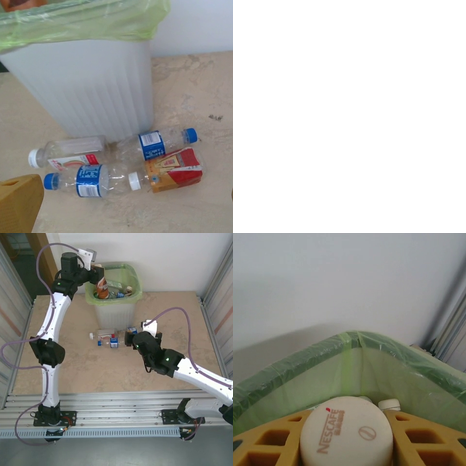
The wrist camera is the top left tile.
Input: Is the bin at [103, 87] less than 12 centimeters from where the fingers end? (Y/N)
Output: N
